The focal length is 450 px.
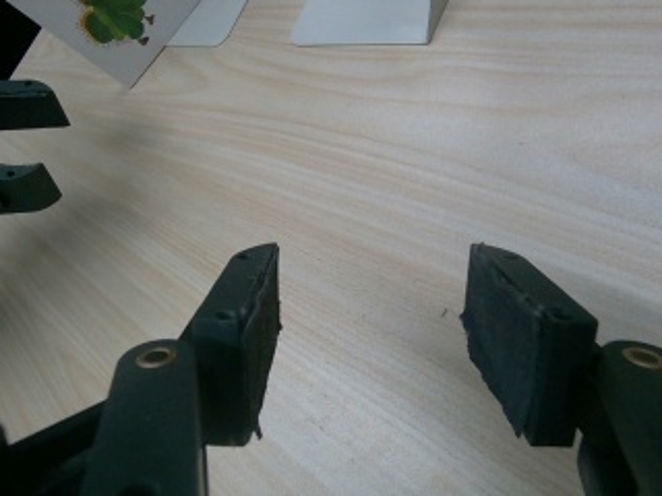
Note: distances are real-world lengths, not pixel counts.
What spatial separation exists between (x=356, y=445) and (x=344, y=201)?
9.2cm

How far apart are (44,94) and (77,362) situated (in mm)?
135

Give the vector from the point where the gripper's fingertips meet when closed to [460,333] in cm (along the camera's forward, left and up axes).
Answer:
(3.2, -3.2, -2.1)

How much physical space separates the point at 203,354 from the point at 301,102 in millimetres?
172

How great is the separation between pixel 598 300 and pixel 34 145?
397mm

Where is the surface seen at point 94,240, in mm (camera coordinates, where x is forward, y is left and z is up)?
(266, 140, 4)

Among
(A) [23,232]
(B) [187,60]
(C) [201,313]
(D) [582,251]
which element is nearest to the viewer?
(C) [201,313]

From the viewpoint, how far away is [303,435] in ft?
0.522

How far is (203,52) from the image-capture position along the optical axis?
10.91 inches

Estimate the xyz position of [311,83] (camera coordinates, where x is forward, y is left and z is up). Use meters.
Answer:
(0.219, 0.010, 0.080)

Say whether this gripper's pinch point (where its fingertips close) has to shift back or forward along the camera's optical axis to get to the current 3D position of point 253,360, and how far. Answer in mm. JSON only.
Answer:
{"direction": "back", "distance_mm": 36}

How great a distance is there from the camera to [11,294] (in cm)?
29.2

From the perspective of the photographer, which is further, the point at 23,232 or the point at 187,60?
the point at 23,232

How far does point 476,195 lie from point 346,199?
0.173 feet

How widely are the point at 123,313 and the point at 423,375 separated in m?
0.161

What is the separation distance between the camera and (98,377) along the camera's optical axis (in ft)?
0.732

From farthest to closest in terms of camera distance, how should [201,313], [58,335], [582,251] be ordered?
[58,335]
[582,251]
[201,313]

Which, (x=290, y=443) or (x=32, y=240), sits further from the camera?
(x=32, y=240)

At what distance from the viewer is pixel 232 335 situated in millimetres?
71

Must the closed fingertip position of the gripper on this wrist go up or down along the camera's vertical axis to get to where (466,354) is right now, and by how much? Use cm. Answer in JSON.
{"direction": "down", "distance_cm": 2.7}

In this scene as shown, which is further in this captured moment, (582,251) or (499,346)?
(582,251)

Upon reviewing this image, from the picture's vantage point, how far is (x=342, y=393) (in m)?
0.157

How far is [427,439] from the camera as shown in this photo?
13.8 cm

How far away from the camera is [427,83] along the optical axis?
18.5cm

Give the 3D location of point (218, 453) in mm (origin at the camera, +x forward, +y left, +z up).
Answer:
(174, 44, -80)

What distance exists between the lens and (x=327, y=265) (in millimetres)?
179

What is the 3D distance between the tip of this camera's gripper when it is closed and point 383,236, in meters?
0.060
